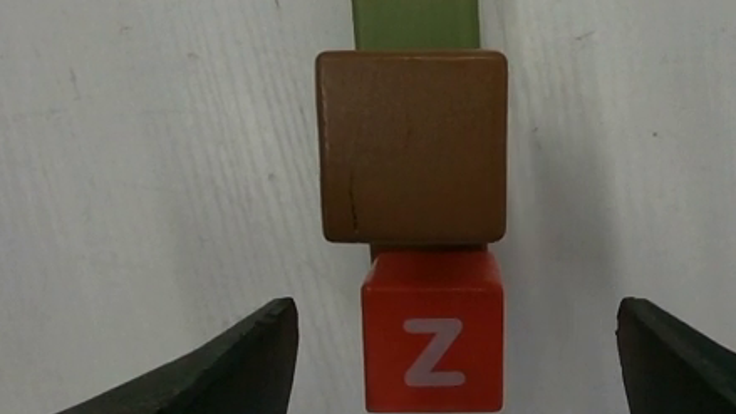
How far laterally do the gripper fingers have to travel to be aligned with the brown block (cm)? Use a full sentence.
The left/right displacement of the brown block relative to the tool tip is 0.7 centimeters to the left.
Quick one: fingertip distance to the red-orange cube (cm)? Use a full sentence.
Measured at the fingertips, my distance to the red-orange cube is 1.6 centimeters.
